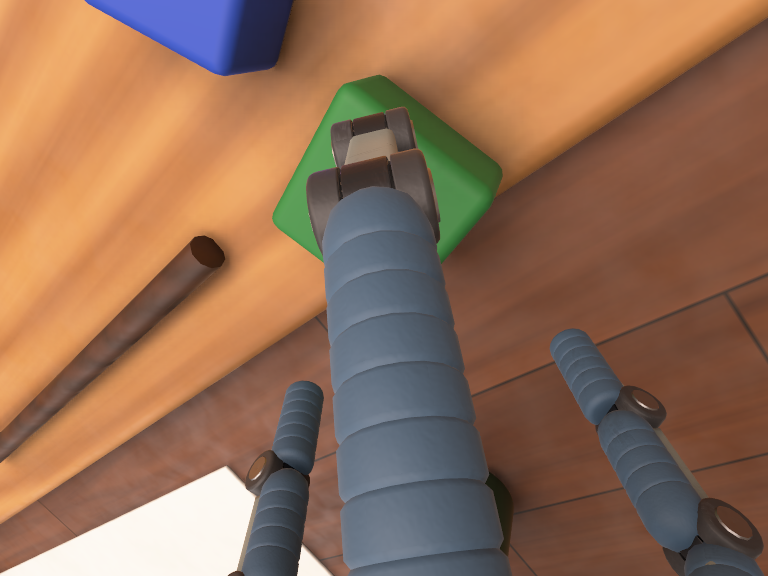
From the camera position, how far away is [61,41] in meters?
0.255

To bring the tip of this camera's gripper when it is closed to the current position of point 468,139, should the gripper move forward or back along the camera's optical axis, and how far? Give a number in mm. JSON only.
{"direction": "forward", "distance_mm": 34}

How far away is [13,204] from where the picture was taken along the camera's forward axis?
32.7 cm

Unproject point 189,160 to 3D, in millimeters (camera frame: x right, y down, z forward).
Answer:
(-106, -70, 263)

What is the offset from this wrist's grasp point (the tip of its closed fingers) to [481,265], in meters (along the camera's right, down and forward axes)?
(0.040, -0.021, 0.086)

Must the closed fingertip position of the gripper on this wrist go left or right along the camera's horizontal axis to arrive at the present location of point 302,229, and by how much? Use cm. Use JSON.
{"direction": "left", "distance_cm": 4.8}

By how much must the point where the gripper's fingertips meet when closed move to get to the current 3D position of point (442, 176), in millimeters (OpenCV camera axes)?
(8, -50, 1)

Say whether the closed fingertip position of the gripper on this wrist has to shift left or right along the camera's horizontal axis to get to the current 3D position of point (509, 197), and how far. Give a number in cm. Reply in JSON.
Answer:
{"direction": "right", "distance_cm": 4.9}

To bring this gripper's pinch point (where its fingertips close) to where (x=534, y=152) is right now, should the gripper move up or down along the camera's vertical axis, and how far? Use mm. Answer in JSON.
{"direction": "up", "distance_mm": 67}

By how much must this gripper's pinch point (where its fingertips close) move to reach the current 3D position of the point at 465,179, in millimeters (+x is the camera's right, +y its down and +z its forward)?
(17, -49, 1)

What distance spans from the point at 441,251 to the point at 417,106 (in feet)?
0.203

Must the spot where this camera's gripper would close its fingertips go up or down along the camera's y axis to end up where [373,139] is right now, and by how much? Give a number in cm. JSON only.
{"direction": "up", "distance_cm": 3.9}

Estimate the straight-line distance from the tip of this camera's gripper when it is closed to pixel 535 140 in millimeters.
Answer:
90

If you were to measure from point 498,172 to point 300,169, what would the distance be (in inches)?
3.20

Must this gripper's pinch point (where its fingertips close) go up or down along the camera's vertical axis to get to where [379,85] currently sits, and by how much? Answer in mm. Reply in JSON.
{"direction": "up", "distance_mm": 89}

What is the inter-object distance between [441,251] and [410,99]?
0.216 ft

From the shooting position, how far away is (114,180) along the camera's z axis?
0.943 feet

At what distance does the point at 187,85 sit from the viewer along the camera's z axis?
0.242 metres

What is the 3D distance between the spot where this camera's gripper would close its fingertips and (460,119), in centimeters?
9.0

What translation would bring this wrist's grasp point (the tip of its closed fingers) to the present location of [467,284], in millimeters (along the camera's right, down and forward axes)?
(34, -11, 94)
